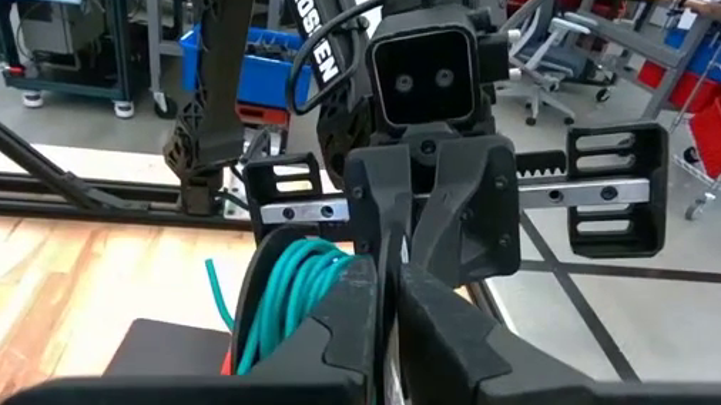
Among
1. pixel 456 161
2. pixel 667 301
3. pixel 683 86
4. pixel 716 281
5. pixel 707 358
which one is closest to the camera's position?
pixel 456 161

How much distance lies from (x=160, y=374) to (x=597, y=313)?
1.80 meters

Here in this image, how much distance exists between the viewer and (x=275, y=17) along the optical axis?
7.356 feet

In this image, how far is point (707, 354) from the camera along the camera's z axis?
1.72m

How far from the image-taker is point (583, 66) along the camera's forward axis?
11.248 ft

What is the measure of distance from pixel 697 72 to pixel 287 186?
10.934ft

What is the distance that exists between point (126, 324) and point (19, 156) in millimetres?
250

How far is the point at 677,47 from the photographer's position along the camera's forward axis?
293.0 centimetres

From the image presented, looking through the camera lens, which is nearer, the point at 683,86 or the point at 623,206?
the point at 623,206

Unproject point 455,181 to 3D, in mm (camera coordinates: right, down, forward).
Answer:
(36, -8, 179)

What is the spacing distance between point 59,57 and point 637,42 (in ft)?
11.38

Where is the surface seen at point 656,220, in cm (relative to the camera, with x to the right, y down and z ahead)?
(12.1, 0.7, 19.1)

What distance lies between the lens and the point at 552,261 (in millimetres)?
2024

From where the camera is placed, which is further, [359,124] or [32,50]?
[32,50]

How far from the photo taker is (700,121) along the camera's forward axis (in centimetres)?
268.2

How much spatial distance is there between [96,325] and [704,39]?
339.2cm

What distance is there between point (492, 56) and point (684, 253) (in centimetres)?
258.5

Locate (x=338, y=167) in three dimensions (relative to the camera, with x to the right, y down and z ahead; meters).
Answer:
(-0.016, -0.025, 0.330)

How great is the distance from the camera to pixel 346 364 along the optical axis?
6.1 centimetres

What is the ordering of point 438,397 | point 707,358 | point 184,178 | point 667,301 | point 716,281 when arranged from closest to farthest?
point 438,397 → point 184,178 → point 707,358 → point 667,301 → point 716,281

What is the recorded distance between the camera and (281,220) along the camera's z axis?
0.750 feet

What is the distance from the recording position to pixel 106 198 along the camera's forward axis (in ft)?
1.96
